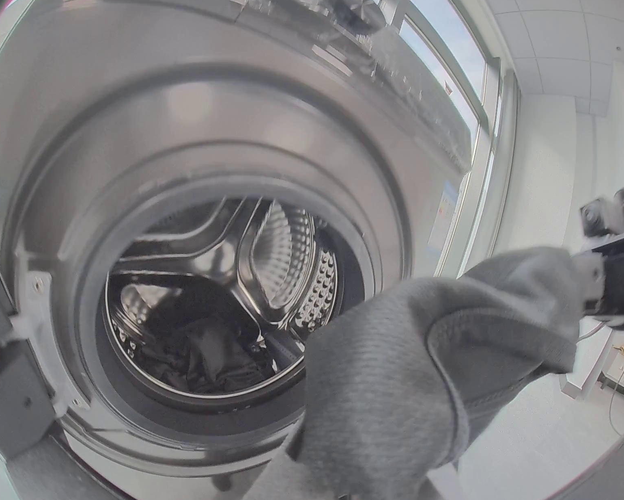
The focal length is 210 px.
- closer: the spot at pixel (161, 178) or the spot at pixel (160, 326): The spot at pixel (161, 178)
- depth of the spot at pixel (285, 328): 553 mm
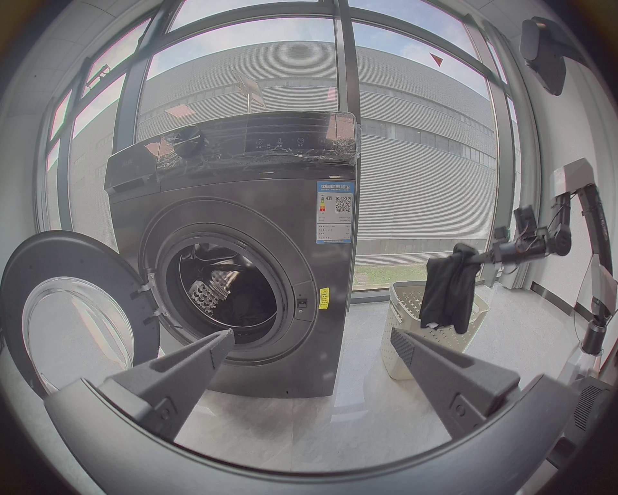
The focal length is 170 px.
- closer: the spot at pixel (306, 126) or the spot at pixel (380, 246): The spot at pixel (306, 126)
- depth of the spot at pixel (406, 253): 1049 mm
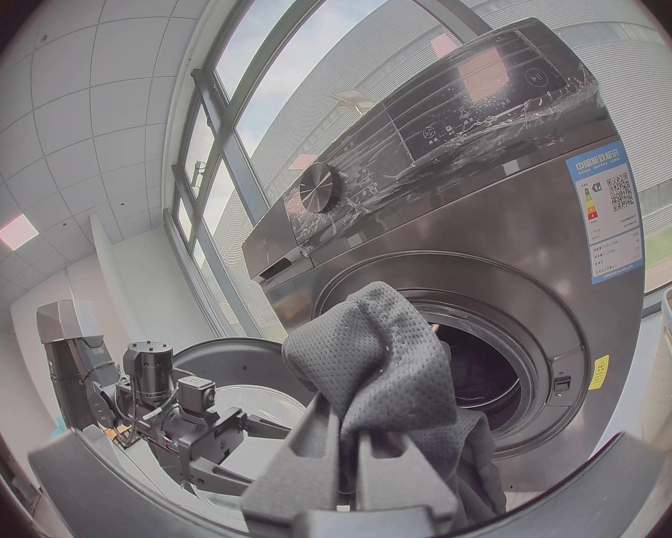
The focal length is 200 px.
- closer: the spot at pixel (431, 302) or the spot at pixel (453, 214): The spot at pixel (453, 214)
- depth of the spot at pixel (398, 126): 156 mm
